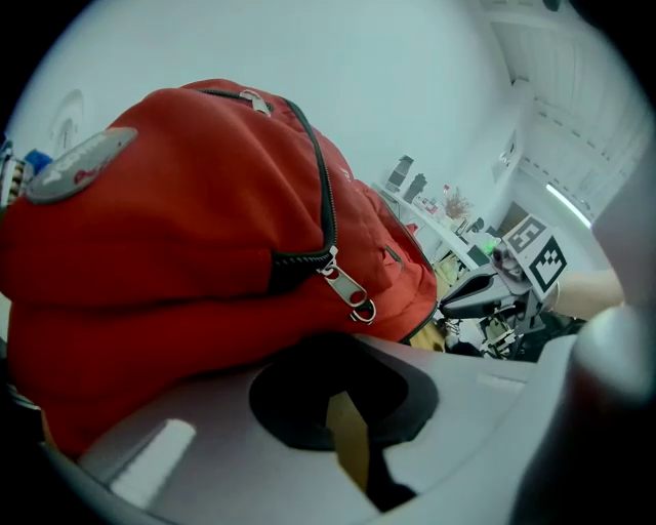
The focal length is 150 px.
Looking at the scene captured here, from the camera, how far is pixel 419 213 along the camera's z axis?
78.7cm

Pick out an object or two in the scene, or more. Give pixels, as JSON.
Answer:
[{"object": "red cloth", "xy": [185, 237]}]

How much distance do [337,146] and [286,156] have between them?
86.1cm

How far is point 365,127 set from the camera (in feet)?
2.282

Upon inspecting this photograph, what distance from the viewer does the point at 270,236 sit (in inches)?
2.62

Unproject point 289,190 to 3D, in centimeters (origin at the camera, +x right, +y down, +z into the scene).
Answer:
(-2.2, -3.8, 7.6)

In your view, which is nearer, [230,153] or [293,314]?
[230,153]

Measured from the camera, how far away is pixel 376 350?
7.2 centimetres

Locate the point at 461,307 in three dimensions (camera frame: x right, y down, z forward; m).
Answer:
(0.187, 0.065, 0.177)

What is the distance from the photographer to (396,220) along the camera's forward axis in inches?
12.96

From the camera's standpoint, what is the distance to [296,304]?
83 millimetres

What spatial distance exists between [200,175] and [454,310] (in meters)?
0.292

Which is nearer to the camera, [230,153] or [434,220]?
[230,153]

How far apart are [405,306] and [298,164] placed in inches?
7.63

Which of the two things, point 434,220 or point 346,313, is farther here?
point 434,220

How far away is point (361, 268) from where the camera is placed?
119mm

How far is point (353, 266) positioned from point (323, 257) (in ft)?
0.108

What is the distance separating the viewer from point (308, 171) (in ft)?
0.321
